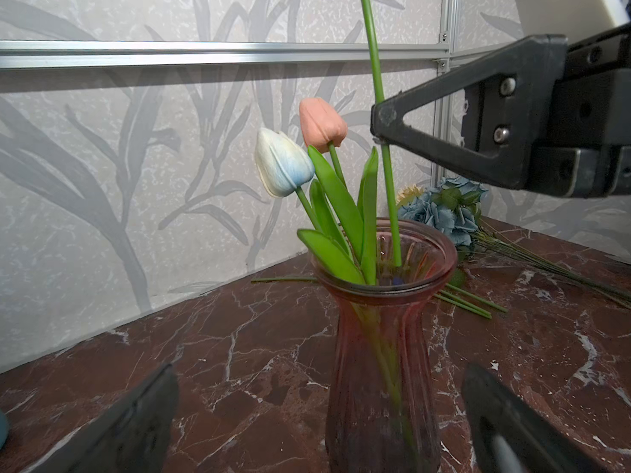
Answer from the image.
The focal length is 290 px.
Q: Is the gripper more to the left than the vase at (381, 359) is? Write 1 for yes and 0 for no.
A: 1
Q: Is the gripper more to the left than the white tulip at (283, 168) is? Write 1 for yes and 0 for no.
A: 0
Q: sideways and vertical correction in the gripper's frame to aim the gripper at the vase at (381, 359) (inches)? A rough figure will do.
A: 2in to the right, then 3in down
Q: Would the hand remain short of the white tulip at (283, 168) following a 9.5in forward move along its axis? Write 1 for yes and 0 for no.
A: 0
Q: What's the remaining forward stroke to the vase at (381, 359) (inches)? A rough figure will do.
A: 3in
